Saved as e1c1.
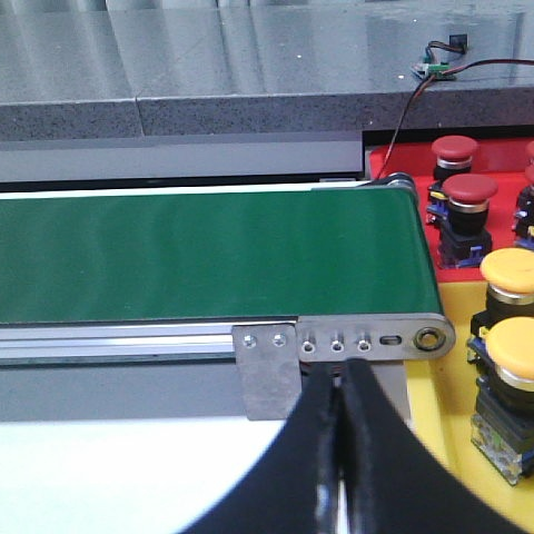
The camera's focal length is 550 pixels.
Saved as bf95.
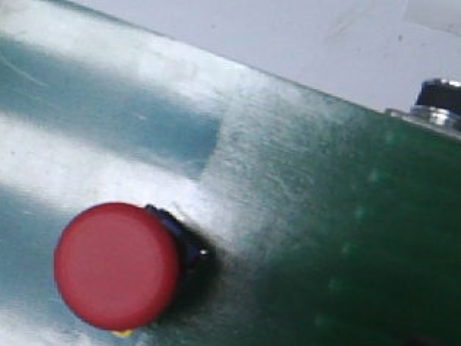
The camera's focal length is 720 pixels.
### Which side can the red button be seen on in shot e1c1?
Right.

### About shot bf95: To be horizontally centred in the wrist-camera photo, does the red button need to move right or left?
Right.

